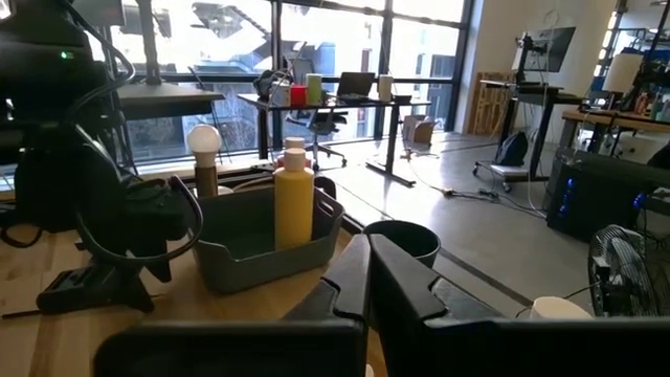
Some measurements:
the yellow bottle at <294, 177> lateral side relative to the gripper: Left
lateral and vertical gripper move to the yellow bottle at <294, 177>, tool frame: Left by 7 centimeters, down by 8 centimeters
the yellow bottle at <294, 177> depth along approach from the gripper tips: 30 centimeters
